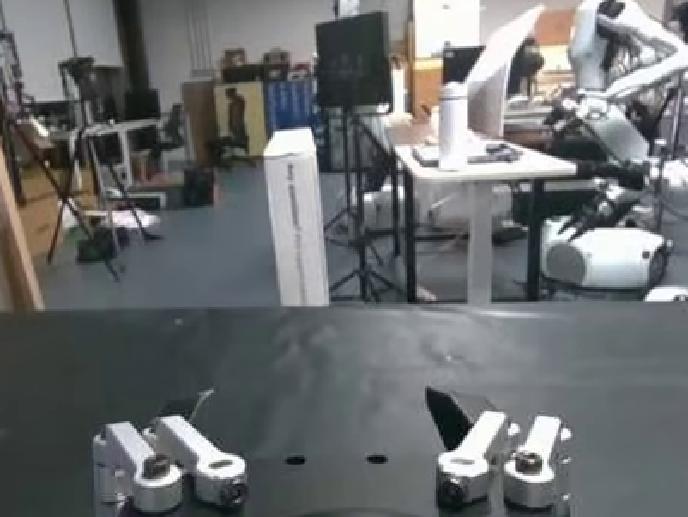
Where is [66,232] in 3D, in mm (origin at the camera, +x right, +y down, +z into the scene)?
(-2223, -207, 4340)

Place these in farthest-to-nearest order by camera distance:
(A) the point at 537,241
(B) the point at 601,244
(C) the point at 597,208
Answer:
(B) the point at 601,244, (A) the point at 537,241, (C) the point at 597,208

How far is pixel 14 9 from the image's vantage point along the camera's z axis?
5.601 meters

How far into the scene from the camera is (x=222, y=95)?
715.4 cm

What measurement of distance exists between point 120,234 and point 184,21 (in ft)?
13.632

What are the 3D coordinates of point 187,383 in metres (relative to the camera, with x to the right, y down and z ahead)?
(-0.136, 0.108, 0.478)

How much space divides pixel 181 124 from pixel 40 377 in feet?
22.259

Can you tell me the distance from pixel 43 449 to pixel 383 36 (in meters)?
1.966

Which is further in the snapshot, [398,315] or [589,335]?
[398,315]

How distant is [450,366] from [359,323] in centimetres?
11.8

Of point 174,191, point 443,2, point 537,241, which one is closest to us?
point 537,241

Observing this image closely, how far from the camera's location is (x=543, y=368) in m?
0.479

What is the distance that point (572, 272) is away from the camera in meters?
2.694

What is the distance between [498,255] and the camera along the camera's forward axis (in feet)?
10.836

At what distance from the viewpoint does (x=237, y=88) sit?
7084 millimetres

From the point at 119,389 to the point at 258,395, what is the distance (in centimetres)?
12.6

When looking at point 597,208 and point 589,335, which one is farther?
point 597,208

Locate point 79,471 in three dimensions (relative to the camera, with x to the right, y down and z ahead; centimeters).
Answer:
(-18.2, 14.7, 37.2)

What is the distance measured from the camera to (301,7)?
7315 millimetres

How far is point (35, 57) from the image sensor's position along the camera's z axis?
5.845 m

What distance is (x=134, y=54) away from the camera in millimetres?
7193

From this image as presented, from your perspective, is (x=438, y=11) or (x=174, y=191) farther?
(x=438, y=11)

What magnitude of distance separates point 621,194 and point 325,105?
112.2 centimetres
